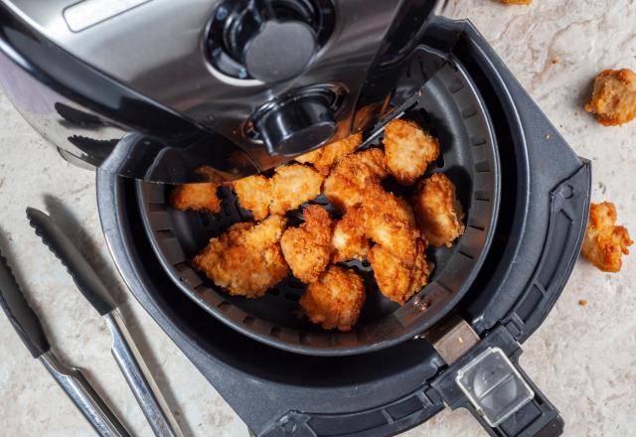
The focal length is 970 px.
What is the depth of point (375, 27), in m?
0.447
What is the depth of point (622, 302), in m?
0.661
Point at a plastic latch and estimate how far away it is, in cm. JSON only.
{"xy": [494, 385], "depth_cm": 52.6}
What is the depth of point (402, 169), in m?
0.595
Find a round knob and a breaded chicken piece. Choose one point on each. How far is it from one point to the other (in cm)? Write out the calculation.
Round knob: pixel (296, 126), depth ≈ 45.4 cm
Breaded chicken piece: pixel (245, 257), depth ≈ 58.5 cm
Offset across the image ≈ 7.4 cm
Depth offset = 58.5 - 45.4 = 13.1 cm
Distance = √(offset across the image² + depth offset²) = √(7.4² + 13.1²) = 15.0 cm
